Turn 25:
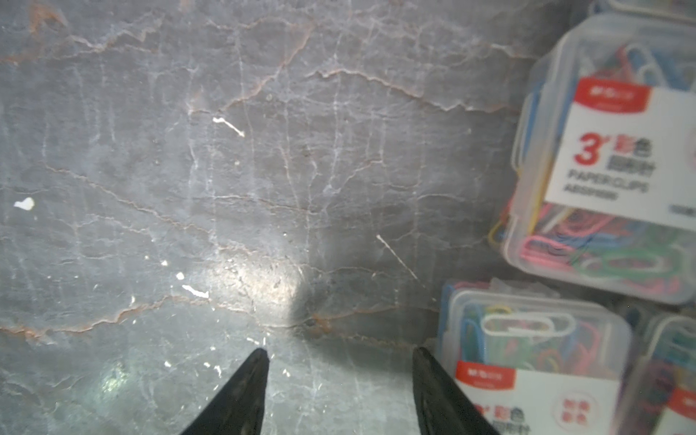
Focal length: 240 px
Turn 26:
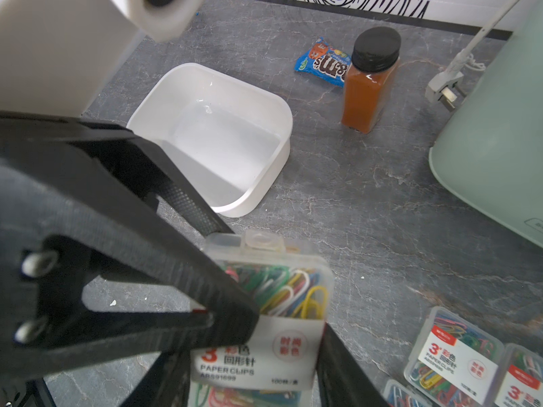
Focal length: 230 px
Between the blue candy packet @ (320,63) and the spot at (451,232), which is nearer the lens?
spot at (451,232)
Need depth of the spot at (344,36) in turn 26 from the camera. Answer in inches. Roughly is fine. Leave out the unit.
15
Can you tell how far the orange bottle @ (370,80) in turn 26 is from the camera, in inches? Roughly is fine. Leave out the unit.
10
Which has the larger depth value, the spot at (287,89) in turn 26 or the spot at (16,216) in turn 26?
spot at (287,89) in turn 26
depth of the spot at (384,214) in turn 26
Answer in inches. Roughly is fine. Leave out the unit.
11
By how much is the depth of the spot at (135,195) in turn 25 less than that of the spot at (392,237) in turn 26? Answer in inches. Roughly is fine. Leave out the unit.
6
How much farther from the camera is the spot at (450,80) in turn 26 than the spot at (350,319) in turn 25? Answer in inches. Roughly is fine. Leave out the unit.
6
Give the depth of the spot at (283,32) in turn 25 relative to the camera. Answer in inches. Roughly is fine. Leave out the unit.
4
